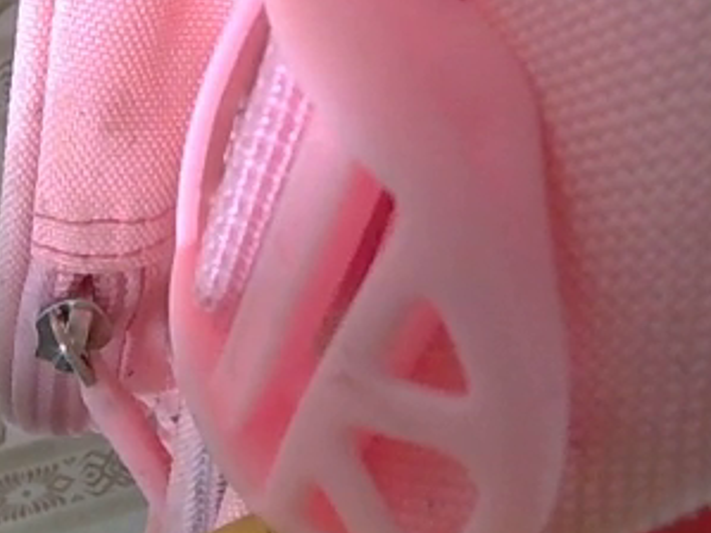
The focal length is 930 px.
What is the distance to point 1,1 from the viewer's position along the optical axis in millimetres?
633

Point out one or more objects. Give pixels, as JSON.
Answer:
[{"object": "small metal slider", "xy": [70, 331]}]

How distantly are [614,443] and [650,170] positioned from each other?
0.67 inches

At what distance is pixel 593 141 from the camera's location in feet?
0.19

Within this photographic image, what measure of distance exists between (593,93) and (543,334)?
15 millimetres

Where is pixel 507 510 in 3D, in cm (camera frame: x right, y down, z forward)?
(1.0, 1.5, 6.0)

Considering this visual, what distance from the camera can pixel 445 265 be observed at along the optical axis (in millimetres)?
57

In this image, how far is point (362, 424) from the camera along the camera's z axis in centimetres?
6.3

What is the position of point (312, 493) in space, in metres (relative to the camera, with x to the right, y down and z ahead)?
(-0.003, 0.016, 0.066)

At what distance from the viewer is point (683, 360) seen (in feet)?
0.18

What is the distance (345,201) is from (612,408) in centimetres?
2.1

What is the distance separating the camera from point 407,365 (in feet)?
0.20

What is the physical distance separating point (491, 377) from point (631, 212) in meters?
0.01

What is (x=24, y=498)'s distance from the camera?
0.64 metres

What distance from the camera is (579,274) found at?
58mm
